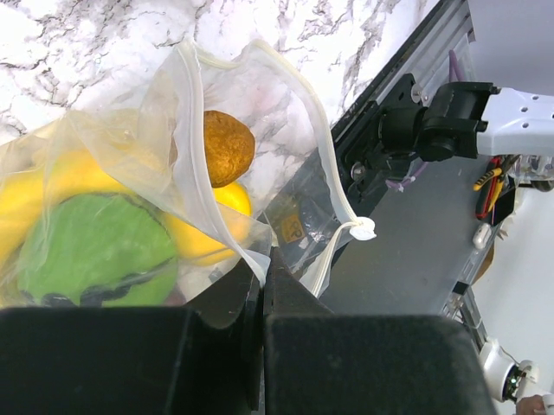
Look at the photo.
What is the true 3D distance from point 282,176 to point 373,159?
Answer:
0.163 metres
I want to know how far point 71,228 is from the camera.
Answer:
0.185 metres
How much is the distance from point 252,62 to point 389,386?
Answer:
0.367 metres
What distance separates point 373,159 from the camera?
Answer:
0.492 metres
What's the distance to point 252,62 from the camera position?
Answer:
0.352 metres
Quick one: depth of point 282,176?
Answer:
0.405 metres
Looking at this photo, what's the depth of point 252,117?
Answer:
0.364 metres
